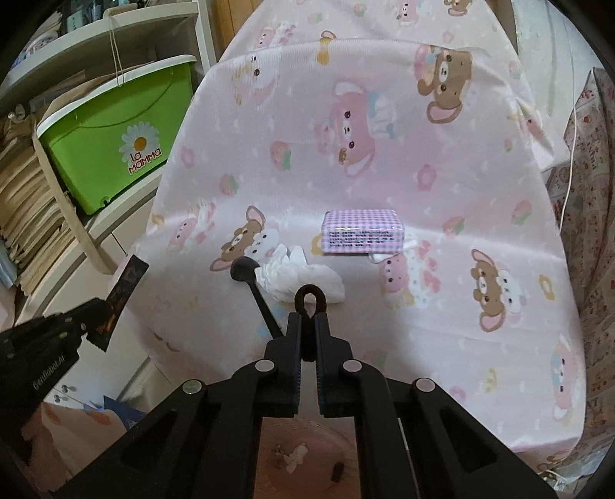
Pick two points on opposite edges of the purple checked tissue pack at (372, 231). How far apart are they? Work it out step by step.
Real span ≈ 7.1 cm
Edges: (321, 231), (403, 231)
Span in pixels = 403 − 321 = 82 px
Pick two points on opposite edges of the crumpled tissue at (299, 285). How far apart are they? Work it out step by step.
Real span ≈ 4.2 cm
Edges: (287, 303), (314, 264)
Span in pixels = √((314 − 287)² + (303 − 264)²) = 47 px
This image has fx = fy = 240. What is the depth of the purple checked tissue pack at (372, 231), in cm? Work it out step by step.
Distance = focal length × real span ÷ span in pixels = 240 × 7.1 ÷ 82 = 20.8 cm
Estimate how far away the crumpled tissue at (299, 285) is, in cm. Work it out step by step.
Distance = focal length × real span ÷ span in pixels = 240 × 4.2 ÷ 47 = 21.4 cm
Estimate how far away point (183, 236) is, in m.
0.28
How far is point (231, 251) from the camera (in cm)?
25.0
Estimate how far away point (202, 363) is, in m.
0.16
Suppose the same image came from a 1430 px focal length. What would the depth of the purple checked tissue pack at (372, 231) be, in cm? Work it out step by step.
Distance = focal length × real span ÷ span in pixels = 1430 × 7.1 ÷ 82 = 123.8 cm
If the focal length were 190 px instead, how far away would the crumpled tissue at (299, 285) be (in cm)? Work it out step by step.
Distance = focal length × real span ÷ span in pixels = 190 × 4.2 ÷ 47 = 17.0 cm
